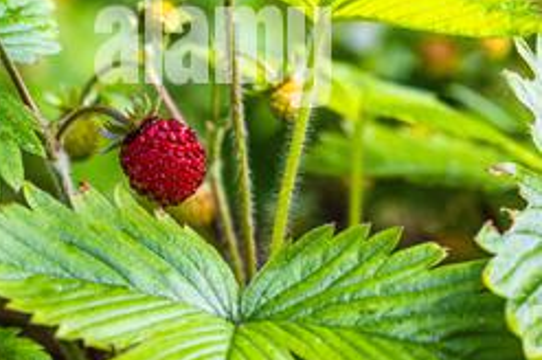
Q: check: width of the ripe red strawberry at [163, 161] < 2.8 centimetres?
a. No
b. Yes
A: b. Yes
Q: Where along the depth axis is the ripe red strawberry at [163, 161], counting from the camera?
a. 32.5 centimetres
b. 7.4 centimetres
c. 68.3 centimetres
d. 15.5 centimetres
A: a. 32.5 centimetres
